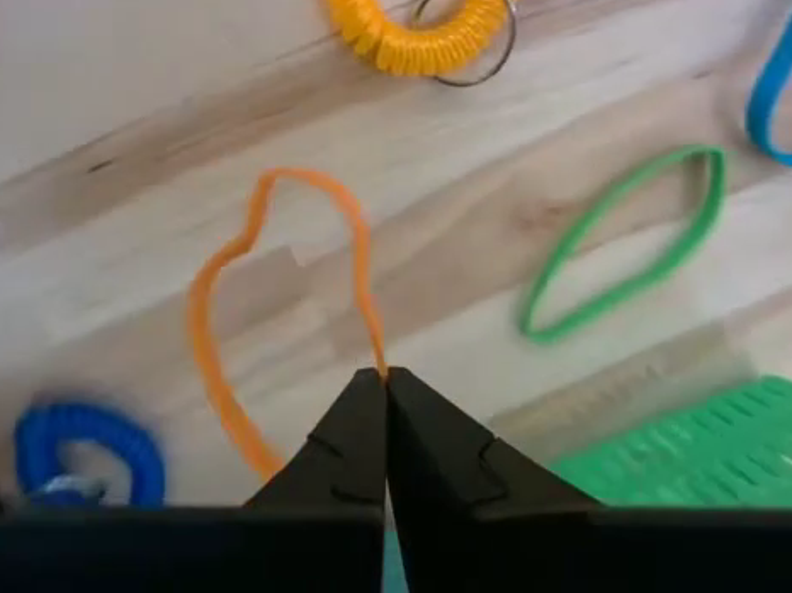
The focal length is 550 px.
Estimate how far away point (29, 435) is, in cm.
15.6
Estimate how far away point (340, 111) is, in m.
0.139
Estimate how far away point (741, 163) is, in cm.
16.4
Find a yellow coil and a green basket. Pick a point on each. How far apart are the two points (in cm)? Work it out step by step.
Yellow coil: pixel (429, 51), depth: about 12.7 cm
Green basket: pixel (769, 447), depth: about 16.5 cm
Gap in the image plane: about 15.0 cm
Depth gap = 16.5 - 12.7 = 3.8 cm
Straight-line distance = sqrt(gap in the image plane^2 + depth gap^2) = sqrt(15.0^2 + 3.8^2) = 15.5 cm
